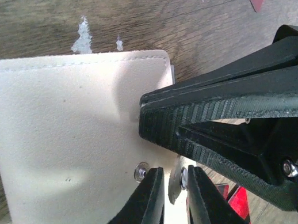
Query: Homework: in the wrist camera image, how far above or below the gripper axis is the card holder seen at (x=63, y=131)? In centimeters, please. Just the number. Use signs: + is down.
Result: -2.9
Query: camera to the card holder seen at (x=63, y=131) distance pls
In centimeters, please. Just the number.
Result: 7.7
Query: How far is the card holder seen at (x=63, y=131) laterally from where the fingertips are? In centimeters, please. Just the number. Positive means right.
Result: -3.9
